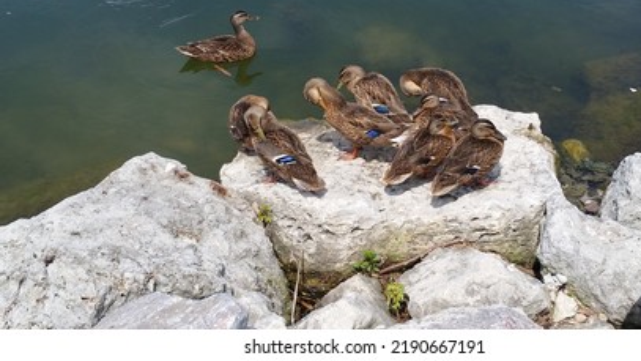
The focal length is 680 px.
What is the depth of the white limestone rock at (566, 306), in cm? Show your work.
Edge pixels: (560, 290), (560, 321)
Physical size ≈ 31.0 cm
Size in the image = 321 - 290 = 31 px
Depth = focal length · physical size / size in the image = 680 · 31.0 / 31 = 680.0 cm
